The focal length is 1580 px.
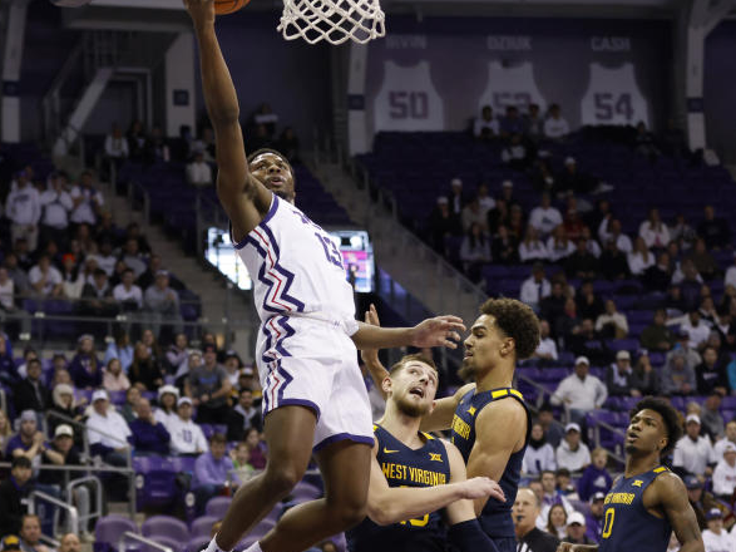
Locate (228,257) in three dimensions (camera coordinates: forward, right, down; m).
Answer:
(24.94, -2.20, -0.29)

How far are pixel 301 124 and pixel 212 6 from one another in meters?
25.5

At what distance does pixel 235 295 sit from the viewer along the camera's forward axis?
22.5m

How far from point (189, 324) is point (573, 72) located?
1501 cm

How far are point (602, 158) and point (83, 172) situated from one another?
1032 cm

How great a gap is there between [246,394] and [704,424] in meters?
6.27

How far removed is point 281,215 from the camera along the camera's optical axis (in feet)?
22.1

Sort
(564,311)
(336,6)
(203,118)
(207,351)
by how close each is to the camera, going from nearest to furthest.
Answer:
(336,6) → (207,351) → (564,311) → (203,118)

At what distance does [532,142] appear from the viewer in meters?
30.7

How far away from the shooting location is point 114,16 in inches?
1088

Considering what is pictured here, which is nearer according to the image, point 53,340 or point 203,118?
point 53,340

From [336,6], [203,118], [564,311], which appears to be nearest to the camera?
[336,6]

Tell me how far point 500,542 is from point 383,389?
938 millimetres

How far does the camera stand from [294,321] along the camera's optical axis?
659cm

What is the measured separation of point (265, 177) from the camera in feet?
23.0

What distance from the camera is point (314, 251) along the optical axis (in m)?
6.68

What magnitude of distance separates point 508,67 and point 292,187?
26.8 m

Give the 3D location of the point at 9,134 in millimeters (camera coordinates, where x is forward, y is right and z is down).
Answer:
(28357, -6478, -2553)

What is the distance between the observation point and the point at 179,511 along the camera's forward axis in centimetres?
1676

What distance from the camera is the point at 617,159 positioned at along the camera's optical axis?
3091cm

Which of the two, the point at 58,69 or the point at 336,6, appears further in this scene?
the point at 58,69

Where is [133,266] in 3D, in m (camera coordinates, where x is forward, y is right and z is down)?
(23.02, -3.43, -0.14)

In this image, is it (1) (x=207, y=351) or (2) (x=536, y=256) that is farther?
(2) (x=536, y=256)
